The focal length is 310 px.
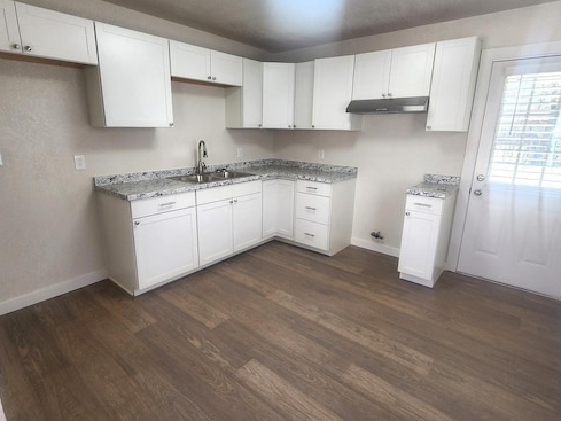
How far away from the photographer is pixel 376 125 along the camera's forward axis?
3434 mm

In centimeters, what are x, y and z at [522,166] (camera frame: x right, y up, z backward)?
(207, 38, -269)

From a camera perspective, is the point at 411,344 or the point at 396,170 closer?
the point at 411,344

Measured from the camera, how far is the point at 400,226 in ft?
11.4

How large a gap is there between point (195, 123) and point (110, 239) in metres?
1.48

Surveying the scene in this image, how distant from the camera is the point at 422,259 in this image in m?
2.88

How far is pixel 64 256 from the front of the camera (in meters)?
2.56

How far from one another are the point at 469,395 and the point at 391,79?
2.58 meters

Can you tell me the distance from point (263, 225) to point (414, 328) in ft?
6.26

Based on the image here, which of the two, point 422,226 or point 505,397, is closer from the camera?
point 505,397

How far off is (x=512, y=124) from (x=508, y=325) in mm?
1641

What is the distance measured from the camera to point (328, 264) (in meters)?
3.33

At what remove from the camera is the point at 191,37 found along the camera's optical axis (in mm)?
3047

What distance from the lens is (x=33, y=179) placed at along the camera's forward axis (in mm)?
2280

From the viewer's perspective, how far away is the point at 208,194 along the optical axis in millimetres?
2909

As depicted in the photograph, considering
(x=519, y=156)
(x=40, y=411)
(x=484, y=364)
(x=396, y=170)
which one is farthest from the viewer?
(x=396, y=170)

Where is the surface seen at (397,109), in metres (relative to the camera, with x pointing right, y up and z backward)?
(1.07, 0.94, -2.84)

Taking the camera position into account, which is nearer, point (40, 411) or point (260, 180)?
point (40, 411)

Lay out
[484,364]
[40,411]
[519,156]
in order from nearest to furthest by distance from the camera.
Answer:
[40,411] < [484,364] < [519,156]

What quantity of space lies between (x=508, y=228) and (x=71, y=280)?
3.93 metres

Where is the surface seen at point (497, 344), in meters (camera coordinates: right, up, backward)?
(1.49, -0.92, -2.20)

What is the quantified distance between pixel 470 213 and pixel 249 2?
2.76 meters

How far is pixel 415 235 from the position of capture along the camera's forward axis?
2.87m
